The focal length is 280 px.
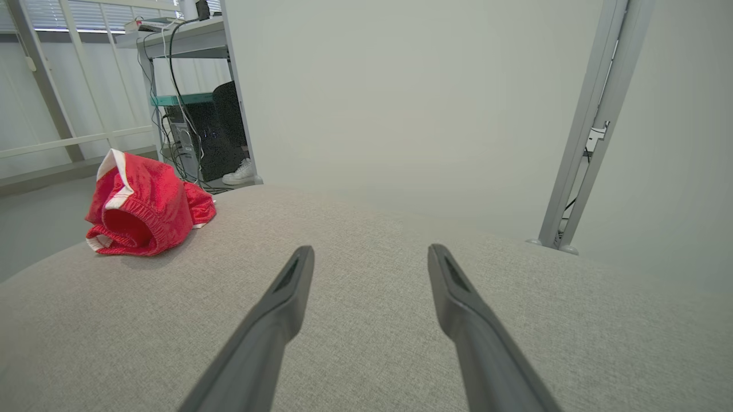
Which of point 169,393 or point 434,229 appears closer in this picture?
point 169,393

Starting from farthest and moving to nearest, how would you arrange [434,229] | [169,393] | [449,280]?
[434,229], [169,393], [449,280]

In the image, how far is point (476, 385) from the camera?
0.064m

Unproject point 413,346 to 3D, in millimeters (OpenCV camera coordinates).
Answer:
(38, 114, 225)

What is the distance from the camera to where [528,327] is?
239 millimetres

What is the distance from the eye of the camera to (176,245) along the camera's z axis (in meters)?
0.369

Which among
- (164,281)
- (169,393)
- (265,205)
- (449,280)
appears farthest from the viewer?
(265,205)

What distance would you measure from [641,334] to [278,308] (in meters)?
0.314

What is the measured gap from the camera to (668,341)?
22.4 cm

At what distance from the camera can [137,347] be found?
23.8 cm

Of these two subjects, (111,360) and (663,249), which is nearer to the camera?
(111,360)

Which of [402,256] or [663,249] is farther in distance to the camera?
[663,249]

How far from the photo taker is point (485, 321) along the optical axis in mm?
74

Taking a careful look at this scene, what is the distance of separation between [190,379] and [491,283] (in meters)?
0.283

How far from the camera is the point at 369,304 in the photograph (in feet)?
0.886

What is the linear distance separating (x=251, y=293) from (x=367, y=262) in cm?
13.0

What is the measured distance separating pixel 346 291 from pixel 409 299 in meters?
0.063

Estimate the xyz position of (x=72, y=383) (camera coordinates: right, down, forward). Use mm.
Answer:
(-237, 145, 212)

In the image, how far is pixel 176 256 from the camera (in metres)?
0.360

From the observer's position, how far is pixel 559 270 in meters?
0.315

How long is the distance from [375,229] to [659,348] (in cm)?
31.1

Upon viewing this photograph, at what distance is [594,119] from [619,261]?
0.295 meters

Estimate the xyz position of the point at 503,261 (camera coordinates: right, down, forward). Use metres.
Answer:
(0.164, 0.068, 0.334)
